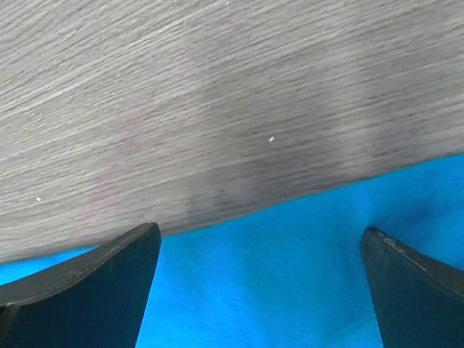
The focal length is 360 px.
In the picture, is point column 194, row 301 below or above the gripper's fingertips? below
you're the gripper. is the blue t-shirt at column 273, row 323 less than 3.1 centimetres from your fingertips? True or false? false
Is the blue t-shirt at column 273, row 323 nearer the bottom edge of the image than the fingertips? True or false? true
